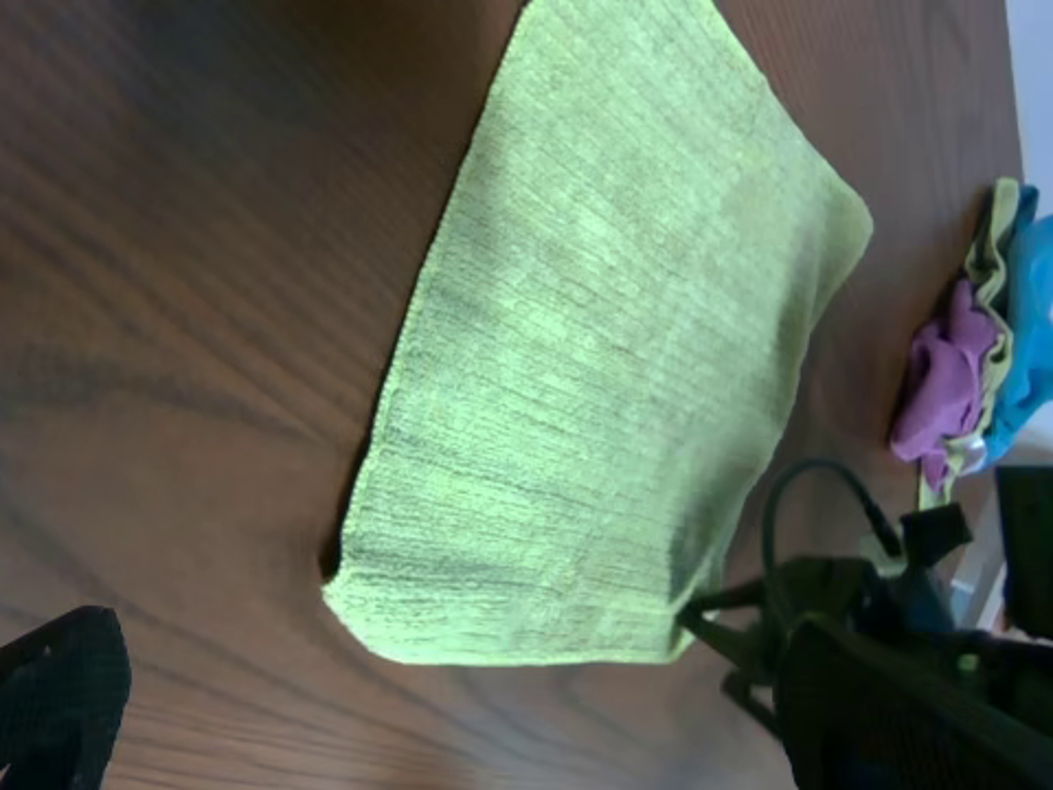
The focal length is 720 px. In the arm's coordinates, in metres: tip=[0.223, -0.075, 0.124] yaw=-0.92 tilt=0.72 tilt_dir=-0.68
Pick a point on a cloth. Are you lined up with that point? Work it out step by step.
Cloth: pixel (650, 240)
Where the gripper would land if lowered straight down: (117, 404)
Offset right in the picture ≈ 0.230 m
Offset up in the picture ≈ 0.033 m
Picture right, in the arm's axes = (cos(yaw), sin(yaw)) = (cos(-0.92), sin(-0.92)) = (0.606, -0.796)
Picture up, in the arm's axes = (-sin(yaw), cos(yaw)) = (0.796, 0.606)
Move = offset right × picture right + offset up × picture up = 0.230 × (0.606, -0.796) + 0.033 × (0.796, 0.606) = (0.166, -0.163) m
Target = tip + move = (0.223, -0.075) + (0.166, -0.163) = (0.389, -0.238) m
Distance to move = √(0.166² + (-0.163)²) = 0.233 m
Lined up (within 0.02 m)? 0.233 ≥ 0.02, so no
